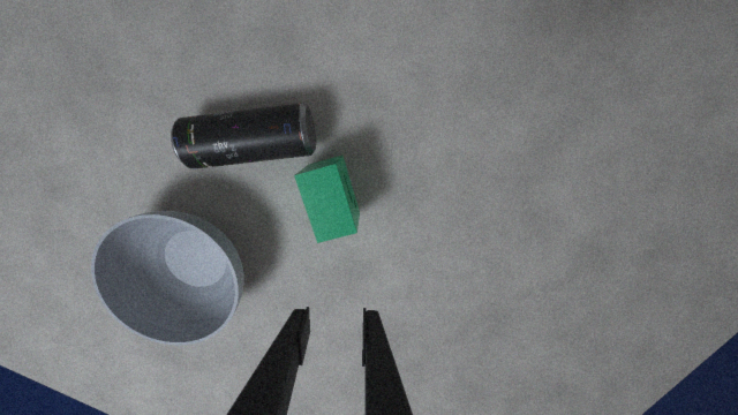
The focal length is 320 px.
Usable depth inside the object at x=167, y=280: 6.0 cm
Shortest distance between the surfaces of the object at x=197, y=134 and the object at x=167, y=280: 4.7 cm
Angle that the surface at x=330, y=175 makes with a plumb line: 90°
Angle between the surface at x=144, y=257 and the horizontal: 43°
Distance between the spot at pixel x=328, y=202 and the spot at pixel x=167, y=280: 24.9 cm
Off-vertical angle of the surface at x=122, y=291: 17°
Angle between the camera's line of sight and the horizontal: 74°
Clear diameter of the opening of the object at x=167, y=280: 14.7 cm
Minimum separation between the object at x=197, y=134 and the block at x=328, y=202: 1.1 cm
